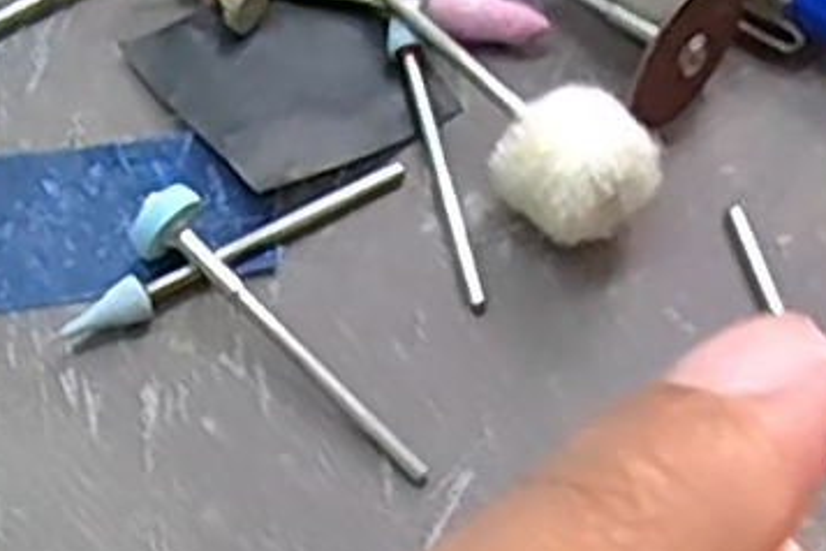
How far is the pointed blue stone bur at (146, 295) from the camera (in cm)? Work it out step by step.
Endpoints: (63, 340), (396, 162)
Real span ≈ 4.7 cm
Span in the image = √((396 − 63)² + (340 − 162)²) = 378 px
Focal length ≈ 1440 px
Depth = focal length × real span ÷ span in the image = 1440 × 4.7 ÷ 378 = 17.9 cm
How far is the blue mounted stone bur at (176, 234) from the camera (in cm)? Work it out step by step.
Endpoints: (164, 187), (418, 487)
Real span ≈ 4.7 cm
Span in the image = √((418 − 164)² + (487 − 187)²) = 393 px
Depth = focal length × real span ÷ span in the image = 1440 × 4.7 ÷ 393 = 17.2 cm
